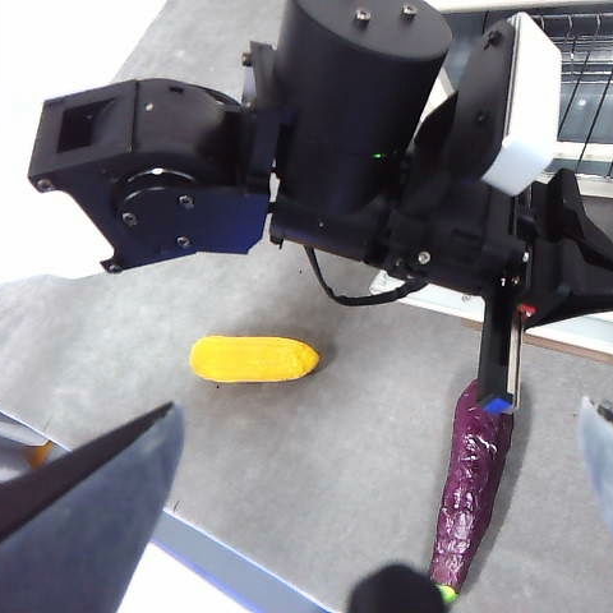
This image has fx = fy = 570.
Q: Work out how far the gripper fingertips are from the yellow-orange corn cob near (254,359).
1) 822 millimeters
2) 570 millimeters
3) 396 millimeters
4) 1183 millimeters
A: 3
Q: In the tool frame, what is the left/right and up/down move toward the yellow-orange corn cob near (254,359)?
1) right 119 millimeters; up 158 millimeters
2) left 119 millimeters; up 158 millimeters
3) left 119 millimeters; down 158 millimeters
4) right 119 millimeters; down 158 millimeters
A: 3
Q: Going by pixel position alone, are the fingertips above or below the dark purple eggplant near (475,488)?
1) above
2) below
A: 1
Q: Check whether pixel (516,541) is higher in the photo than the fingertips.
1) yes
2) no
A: 2
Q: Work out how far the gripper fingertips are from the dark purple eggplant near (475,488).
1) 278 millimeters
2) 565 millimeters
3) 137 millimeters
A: 1
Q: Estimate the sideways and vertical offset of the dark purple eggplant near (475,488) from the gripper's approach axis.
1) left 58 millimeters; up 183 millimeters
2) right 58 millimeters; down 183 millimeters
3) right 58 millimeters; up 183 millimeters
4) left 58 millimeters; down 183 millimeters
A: 2
